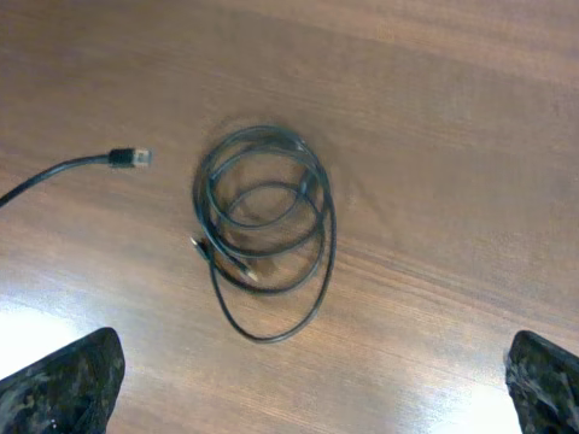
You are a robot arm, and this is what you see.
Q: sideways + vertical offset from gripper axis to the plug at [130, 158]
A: left by 21.9 cm, down by 5.9 cm
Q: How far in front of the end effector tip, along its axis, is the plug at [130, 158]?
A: approximately 37.5 cm
